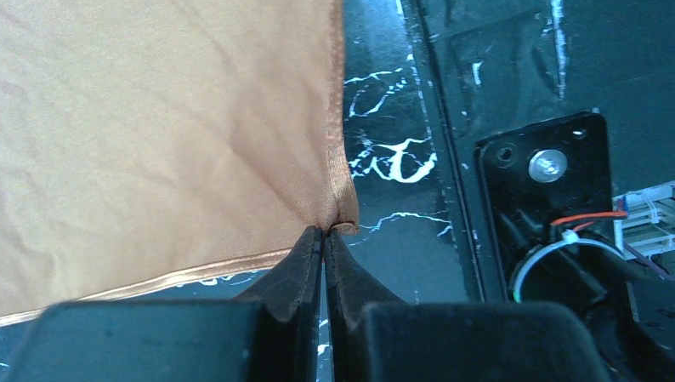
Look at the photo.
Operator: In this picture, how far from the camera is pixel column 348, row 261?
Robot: 0.106 metres
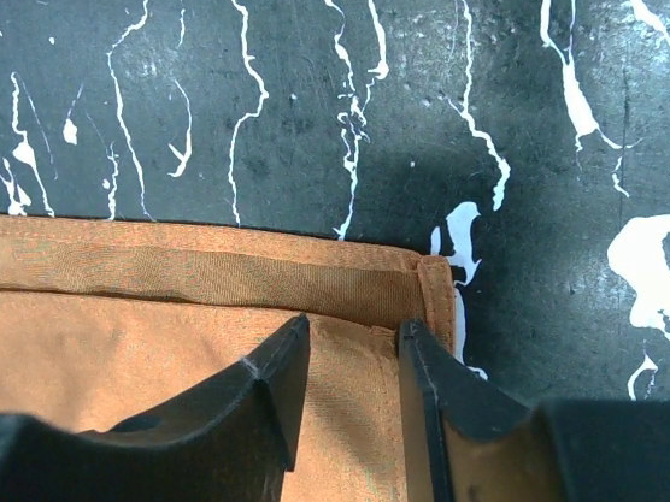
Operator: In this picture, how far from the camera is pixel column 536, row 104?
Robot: 0.120 metres
